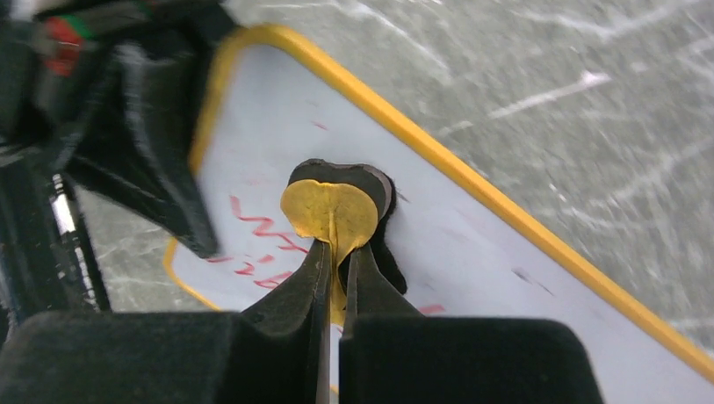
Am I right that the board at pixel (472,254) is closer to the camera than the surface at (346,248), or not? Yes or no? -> no
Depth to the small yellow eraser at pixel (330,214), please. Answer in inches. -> Close to 4.9 in.
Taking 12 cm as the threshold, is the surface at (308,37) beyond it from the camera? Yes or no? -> yes
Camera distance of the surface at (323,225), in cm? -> 12.7 cm.
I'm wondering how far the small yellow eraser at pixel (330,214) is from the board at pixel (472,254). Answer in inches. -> My estimate is 2.5 in.
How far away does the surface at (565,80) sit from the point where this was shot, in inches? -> Roughly 11.6 in.
